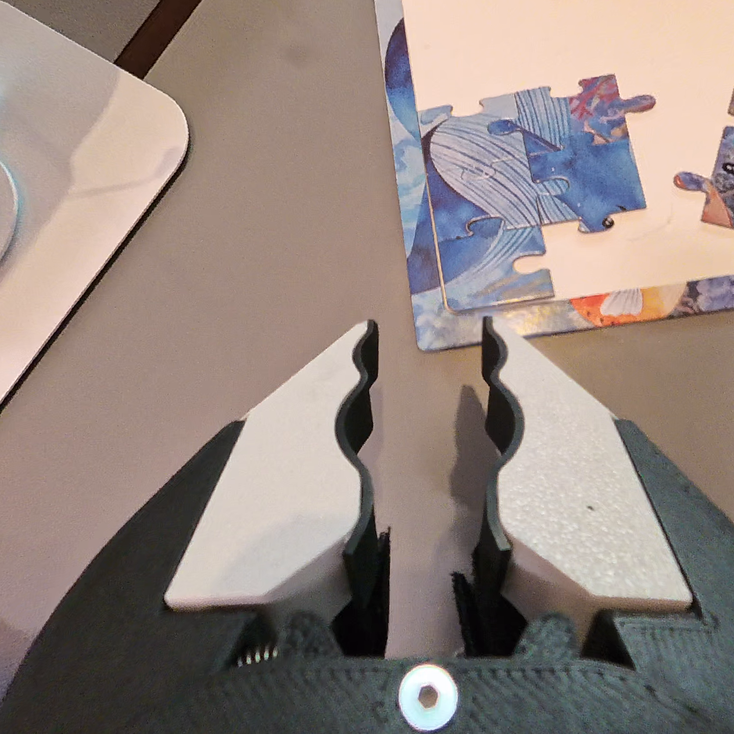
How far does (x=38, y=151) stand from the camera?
259 millimetres

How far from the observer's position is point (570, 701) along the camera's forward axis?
0.046m

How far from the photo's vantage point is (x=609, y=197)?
19.7 centimetres

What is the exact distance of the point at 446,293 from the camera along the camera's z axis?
206 millimetres

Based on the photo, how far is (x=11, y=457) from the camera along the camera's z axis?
0.236 metres

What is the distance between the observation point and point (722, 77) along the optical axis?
196mm

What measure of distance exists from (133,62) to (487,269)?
0.702ft

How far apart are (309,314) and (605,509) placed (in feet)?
0.549

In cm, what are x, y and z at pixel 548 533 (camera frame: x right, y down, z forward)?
(2.8, 2.5, 6.7)

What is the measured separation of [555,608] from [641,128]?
223 millimetres

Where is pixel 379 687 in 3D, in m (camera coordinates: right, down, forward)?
(0.002, 0.034, 0.050)

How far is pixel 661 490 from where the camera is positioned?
7.1cm

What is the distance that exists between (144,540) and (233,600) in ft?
0.063

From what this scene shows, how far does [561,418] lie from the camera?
89 mm

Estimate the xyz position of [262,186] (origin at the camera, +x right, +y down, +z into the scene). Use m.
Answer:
(-0.047, -0.086, 0.235)

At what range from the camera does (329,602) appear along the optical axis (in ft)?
0.236

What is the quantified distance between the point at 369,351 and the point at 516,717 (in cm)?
8.8

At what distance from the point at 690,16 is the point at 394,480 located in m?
0.256
